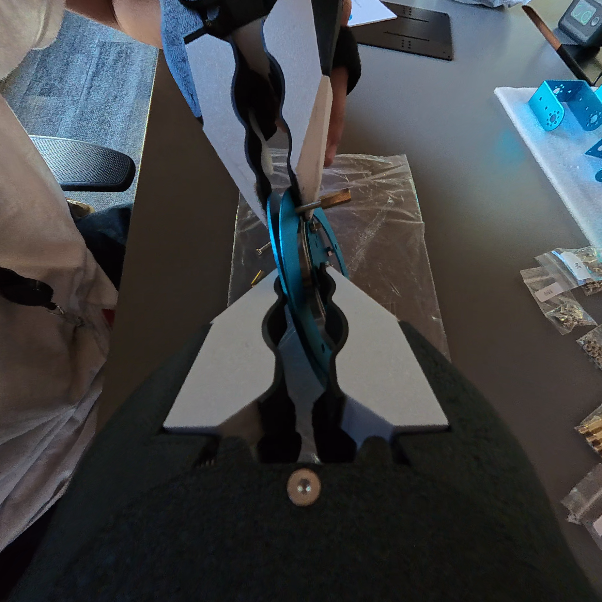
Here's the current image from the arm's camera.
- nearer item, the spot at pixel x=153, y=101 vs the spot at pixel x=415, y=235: the spot at pixel x=415, y=235
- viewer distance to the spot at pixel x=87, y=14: 11.4 inches
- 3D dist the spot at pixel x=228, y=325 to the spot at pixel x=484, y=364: 8.4 inches
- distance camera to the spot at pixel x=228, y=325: 3.7 inches
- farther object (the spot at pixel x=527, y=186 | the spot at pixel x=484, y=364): the spot at pixel x=527, y=186
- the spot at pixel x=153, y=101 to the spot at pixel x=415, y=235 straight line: 12.6 inches
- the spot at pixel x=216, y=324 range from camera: 3.8 inches
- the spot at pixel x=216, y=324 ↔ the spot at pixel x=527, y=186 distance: 14.4 inches
